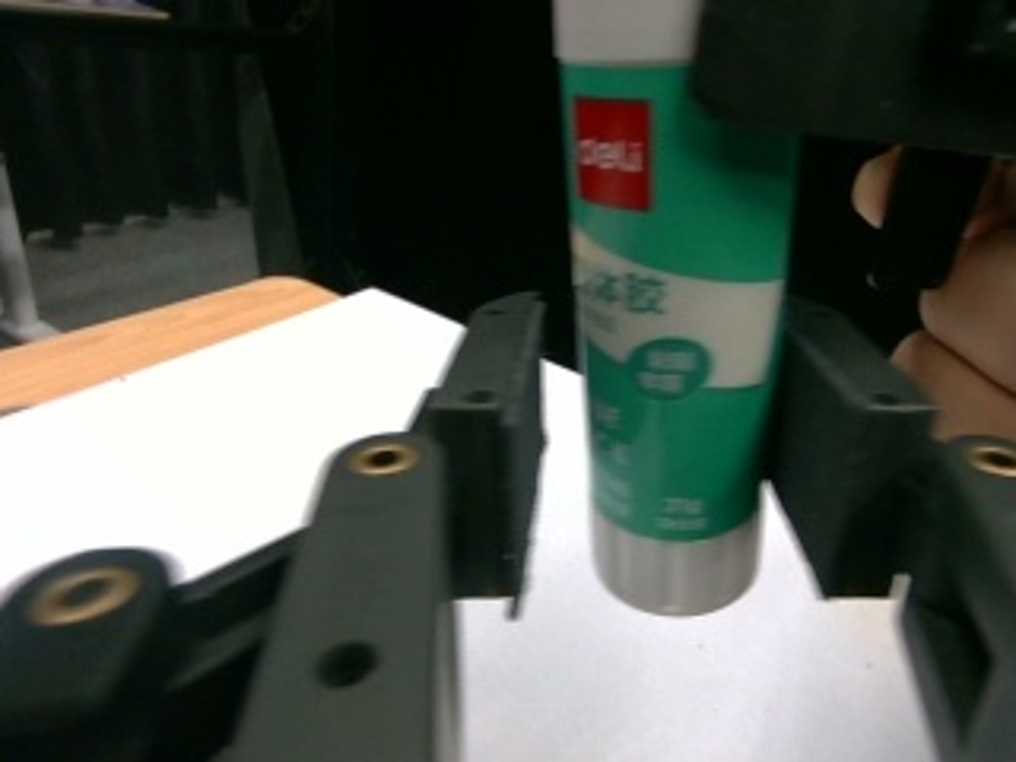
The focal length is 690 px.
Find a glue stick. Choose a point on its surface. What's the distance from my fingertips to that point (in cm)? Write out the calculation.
Where the fingertips would meet: pixel (662, 421), depth ~ 11.2 cm
Glue stick: pixel (674, 319), depth ~ 8.4 cm
Forward = object depth - fingertip depth = 8.4 - 11.2 = -2.8 cm
Right of the fingertips ~ -0.1 cm
Down from the fingertips ~ -1.4 cm
Distance = sqrt(forward**2 + right**2 + down**2) = sqrt((-2.8)**2 + (-0.1)**2 + (-1.4)**2) = 3.1 cm
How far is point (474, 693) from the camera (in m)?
0.250
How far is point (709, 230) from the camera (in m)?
0.079
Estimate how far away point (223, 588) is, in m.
0.067
